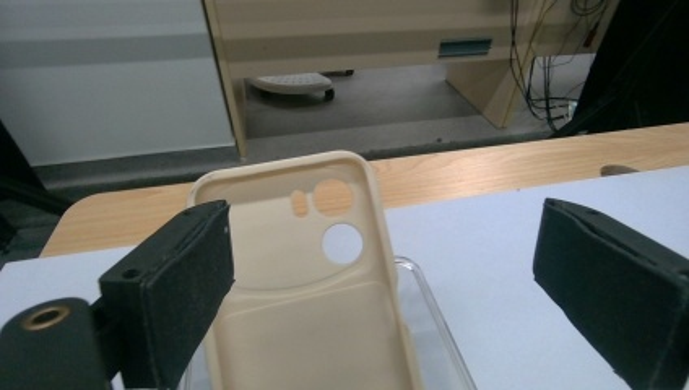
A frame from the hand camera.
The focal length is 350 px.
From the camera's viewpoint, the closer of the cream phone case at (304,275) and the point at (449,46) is the cream phone case at (304,275).
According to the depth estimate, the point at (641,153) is 15.7 inches from the camera.
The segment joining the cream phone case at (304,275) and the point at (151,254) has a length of 3.7 inches.
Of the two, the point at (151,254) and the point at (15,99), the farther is the point at (15,99).
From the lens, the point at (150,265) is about 2.5 inches away.
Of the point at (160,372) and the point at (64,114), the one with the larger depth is the point at (64,114).
